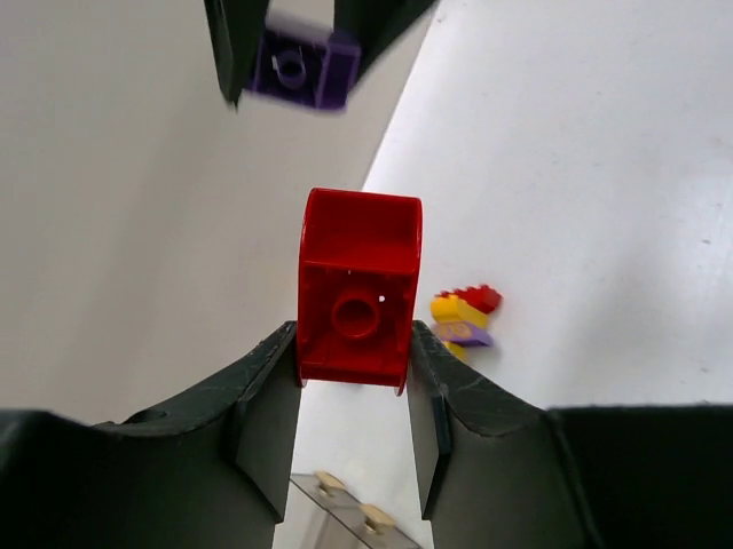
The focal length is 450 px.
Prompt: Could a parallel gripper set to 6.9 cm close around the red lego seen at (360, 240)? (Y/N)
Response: Y

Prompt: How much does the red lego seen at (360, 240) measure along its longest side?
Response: The longest visible dimension of the red lego seen at (360, 240) is 5.5 cm.

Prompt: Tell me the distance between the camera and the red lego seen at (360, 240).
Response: The distance from the camera to the red lego seen at (360, 240) is 13.0 cm.

